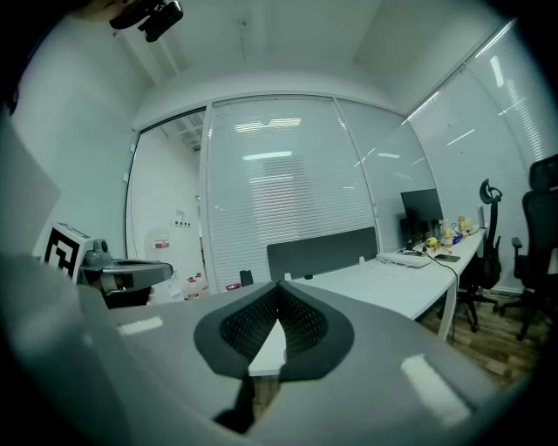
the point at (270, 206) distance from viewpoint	88.4 centimetres
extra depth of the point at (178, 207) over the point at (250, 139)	118.5 centimetres
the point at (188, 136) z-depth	240.2 centimetres
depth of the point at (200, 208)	84.1 centimetres
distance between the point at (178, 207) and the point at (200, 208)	185.9 centimetres
